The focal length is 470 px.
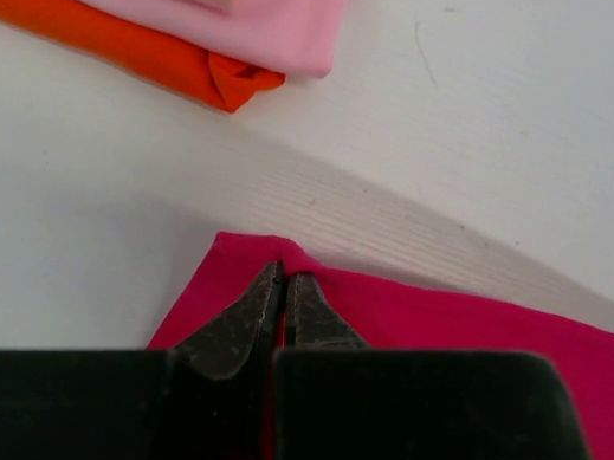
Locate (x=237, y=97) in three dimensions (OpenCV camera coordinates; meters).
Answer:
(-0.036, -0.068, 0.237)

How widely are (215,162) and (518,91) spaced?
0.618 ft

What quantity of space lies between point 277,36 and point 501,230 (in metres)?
0.172

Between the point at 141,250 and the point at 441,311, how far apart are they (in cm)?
17.4

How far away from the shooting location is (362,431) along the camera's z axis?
0.102 ft

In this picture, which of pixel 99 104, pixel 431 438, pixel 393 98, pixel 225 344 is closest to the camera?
pixel 431 438

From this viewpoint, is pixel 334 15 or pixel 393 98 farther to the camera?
pixel 393 98

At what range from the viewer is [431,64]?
0.899 feet

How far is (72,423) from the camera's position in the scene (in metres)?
0.031

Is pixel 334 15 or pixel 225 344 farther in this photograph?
pixel 334 15

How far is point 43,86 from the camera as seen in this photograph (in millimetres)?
242

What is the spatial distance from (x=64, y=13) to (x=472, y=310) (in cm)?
26.9

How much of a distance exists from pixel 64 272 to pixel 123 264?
0.031 meters

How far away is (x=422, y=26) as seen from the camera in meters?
0.273

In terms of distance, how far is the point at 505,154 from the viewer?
0.282 meters

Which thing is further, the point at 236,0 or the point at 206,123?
the point at 206,123

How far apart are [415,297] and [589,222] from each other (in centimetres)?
12.5

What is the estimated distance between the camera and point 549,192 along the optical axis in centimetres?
28.6

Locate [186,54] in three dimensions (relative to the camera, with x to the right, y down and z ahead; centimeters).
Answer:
(-6.1, -8.8, 23.1)

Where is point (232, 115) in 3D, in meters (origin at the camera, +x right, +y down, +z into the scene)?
(-0.041, -0.064, 0.257)

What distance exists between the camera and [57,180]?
0.244 metres

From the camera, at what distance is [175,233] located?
25.3 centimetres

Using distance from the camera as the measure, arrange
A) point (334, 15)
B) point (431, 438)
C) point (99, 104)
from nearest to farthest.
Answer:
point (431, 438) → point (334, 15) → point (99, 104)
